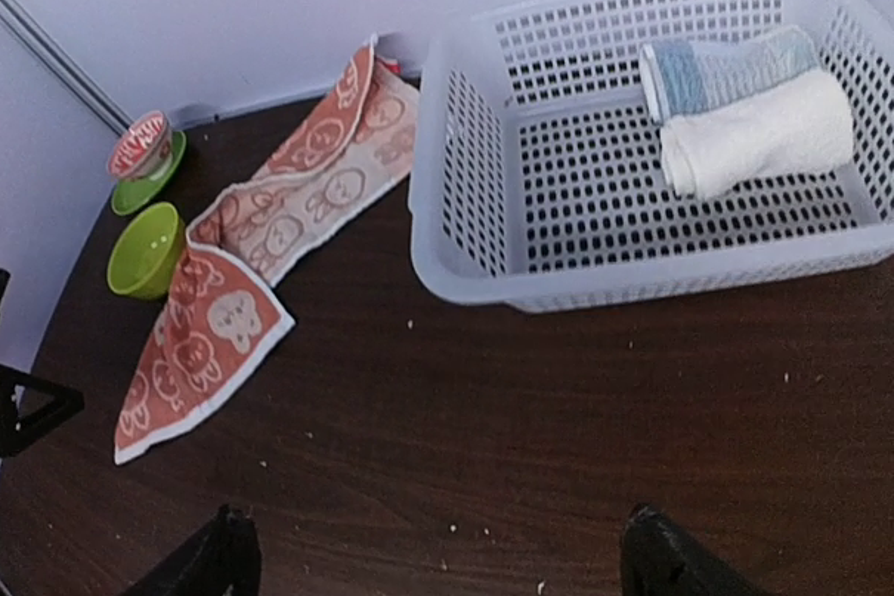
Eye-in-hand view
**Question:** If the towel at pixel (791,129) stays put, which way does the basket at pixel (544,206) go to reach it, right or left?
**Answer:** right

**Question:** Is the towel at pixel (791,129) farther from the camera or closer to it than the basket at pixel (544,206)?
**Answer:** closer

